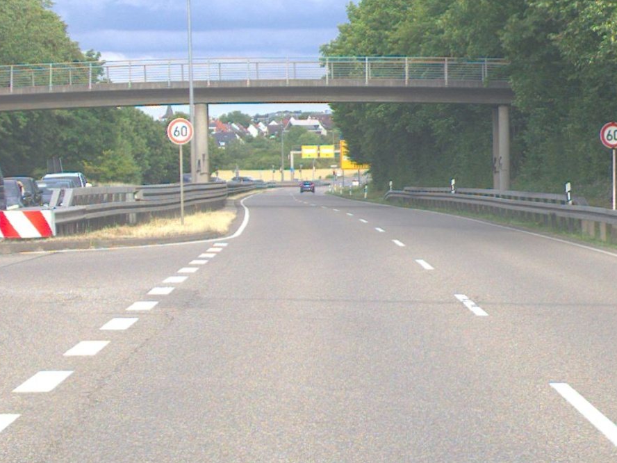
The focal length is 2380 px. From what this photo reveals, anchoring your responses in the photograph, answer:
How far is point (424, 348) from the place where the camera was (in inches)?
793

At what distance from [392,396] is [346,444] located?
2.82m

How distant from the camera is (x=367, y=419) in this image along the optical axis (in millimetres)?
14536

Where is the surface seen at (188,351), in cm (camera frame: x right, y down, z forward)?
(-100, 99, 1994)

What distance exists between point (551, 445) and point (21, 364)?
249 inches

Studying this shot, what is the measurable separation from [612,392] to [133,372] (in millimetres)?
3714

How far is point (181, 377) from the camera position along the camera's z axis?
1724cm

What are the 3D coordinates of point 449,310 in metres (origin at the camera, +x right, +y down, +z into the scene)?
(1.51, 0.84, 25.51)

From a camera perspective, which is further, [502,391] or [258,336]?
[258,336]

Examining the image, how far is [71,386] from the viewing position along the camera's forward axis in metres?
16.6

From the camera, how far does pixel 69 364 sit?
60.5 ft

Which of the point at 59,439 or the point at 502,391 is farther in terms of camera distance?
the point at 502,391

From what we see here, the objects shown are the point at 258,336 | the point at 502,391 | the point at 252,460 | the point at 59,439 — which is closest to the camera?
the point at 252,460

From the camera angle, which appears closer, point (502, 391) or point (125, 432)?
point (125, 432)

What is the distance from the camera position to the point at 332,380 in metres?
17.0

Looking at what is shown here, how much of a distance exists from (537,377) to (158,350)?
12.6ft

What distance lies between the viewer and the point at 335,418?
14547mm

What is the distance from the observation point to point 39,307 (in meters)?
26.2

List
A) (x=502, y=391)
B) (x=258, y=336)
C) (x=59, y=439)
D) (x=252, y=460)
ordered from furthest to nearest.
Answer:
1. (x=258, y=336)
2. (x=502, y=391)
3. (x=59, y=439)
4. (x=252, y=460)

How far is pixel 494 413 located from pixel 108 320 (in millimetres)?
9294

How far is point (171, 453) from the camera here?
12.7 m

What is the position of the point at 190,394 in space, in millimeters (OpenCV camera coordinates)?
(-796, 1088, 16018)

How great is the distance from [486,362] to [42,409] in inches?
191
